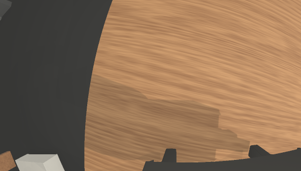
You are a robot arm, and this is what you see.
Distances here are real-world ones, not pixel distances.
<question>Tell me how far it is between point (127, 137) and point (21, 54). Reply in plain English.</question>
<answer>Point (21, 54) lies at a distance from point (127, 137) of about 1971mm.</answer>
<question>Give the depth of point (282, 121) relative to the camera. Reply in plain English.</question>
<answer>Point (282, 121) is at a depth of 111mm.</answer>
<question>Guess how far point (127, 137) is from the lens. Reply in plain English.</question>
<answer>Measured from the camera, point (127, 137) is 140mm away.</answer>
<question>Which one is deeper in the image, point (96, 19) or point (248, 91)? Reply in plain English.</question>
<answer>Between point (96, 19) and point (248, 91), the one that lies farther from the camera is point (96, 19).</answer>
